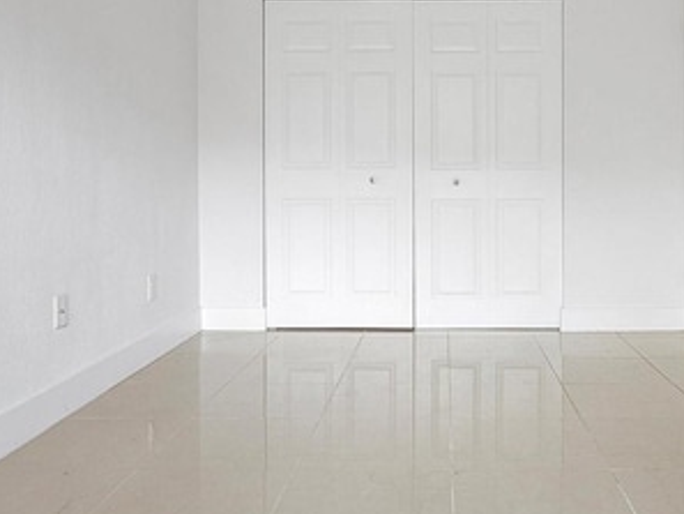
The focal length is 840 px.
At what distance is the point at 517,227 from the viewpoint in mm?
5086

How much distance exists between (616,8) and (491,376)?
2.41 metres

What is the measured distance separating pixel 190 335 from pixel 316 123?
146 centimetres

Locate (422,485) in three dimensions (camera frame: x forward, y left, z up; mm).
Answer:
(2562, -248, -672)

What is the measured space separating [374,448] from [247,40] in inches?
120

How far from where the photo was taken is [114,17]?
12.7 feet

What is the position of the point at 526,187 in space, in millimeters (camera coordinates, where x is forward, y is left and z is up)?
(5043, -1133, 426)

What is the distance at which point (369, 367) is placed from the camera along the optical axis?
4197mm

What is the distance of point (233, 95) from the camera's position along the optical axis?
5.19m

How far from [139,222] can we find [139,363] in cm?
68

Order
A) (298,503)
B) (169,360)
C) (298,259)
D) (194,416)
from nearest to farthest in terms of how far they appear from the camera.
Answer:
(298,503) → (194,416) → (169,360) → (298,259)

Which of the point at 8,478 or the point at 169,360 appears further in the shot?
the point at 169,360

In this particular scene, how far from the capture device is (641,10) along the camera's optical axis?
4.77 metres

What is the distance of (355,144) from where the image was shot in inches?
202

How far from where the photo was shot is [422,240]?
5.17m

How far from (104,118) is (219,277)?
1682 millimetres

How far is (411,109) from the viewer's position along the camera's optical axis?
508 centimetres

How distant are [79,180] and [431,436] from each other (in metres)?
1.76

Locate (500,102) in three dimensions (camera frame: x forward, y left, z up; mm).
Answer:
(5007, -975, 946)

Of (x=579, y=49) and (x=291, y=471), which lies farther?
(x=579, y=49)

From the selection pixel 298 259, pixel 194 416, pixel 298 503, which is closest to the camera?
pixel 298 503

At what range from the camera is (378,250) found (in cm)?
521
